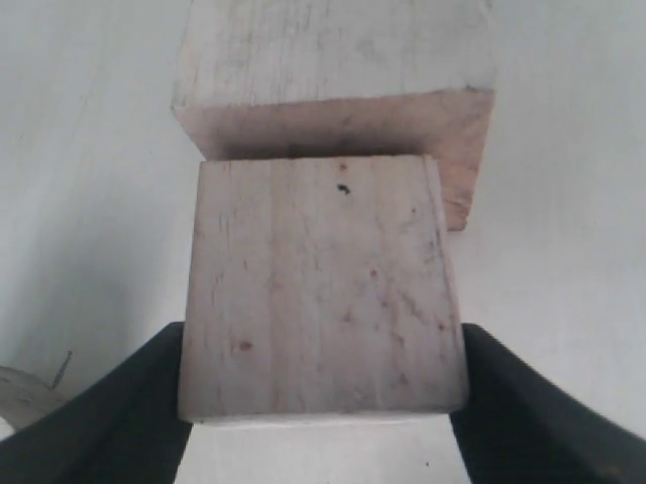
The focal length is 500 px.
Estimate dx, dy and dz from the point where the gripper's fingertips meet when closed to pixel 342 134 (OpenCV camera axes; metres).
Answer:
(0.004, -0.055, 0.002)

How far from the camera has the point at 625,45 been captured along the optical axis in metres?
0.19

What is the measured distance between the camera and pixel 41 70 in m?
0.25

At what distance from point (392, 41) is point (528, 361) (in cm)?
10.2

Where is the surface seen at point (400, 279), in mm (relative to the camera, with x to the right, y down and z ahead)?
(16, 12, 102)

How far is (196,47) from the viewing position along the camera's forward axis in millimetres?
124

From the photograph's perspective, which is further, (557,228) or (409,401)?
(557,228)

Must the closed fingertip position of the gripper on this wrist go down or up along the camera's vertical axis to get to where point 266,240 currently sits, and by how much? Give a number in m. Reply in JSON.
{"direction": "up", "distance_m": 0.029}

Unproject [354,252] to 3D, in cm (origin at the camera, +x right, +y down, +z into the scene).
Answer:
(0.7, 0.7, 10.5)

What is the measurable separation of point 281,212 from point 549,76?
0.14 m

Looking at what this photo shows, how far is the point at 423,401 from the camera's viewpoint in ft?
0.30

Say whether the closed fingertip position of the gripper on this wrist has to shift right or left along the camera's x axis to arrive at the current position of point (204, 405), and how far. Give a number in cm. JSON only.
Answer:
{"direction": "left", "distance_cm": 2.4}

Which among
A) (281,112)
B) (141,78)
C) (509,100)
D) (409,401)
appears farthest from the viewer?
(141,78)

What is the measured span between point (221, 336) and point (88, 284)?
0.389 feet

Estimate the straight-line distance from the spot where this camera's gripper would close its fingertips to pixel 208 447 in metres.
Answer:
0.06

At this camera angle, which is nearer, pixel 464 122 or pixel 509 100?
pixel 464 122

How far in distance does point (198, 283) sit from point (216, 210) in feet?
0.06

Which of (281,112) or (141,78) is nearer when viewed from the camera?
(281,112)

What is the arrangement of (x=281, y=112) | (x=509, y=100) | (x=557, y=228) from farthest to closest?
(x=509, y=100) > (x=557, y=228) > (x=281, y=112)

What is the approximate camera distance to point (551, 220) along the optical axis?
0.17 metres

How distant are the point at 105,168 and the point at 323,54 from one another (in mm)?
138

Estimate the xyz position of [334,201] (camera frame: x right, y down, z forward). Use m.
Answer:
(0.003, -0.004, 0.111)

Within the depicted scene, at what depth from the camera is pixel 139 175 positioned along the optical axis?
0.692 feet

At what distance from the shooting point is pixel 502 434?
8.9 centimetres

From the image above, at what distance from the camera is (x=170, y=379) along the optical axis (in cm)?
9.8

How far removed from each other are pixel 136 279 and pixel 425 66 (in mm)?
135

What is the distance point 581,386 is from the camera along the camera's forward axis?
146 mm
